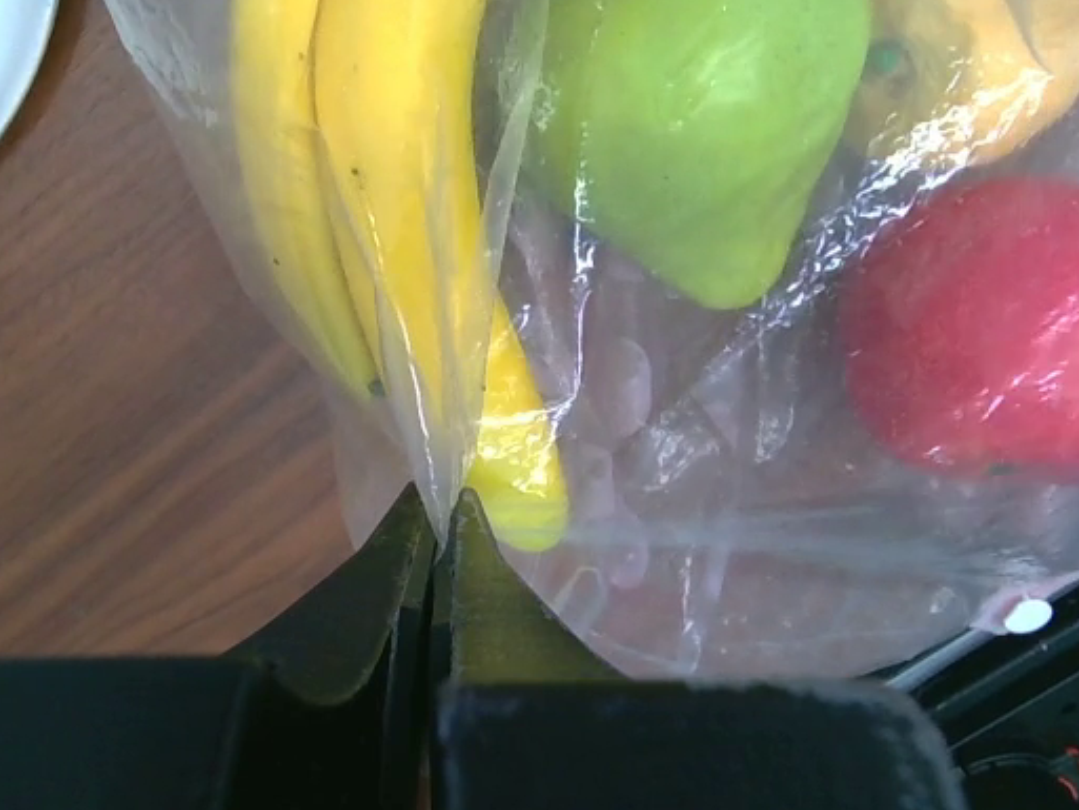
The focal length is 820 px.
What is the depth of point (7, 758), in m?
0.031
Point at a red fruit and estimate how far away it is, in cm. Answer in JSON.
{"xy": [1004, 350], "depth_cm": 19.7}
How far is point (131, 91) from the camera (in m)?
0.199
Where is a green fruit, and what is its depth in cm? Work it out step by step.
Pixel: (711, 62)
Endpoints: (554, 20), (836, 141)
Apparent span = sqrt((836 - 554)^2 + (141 - 20)^2) = 307 px
Actual span ≈ 6.5 cm
Depth = focal length * actual span / apparent span = 820 * 6.5 / 307 = 17.4 cm
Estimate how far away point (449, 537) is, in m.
0.119
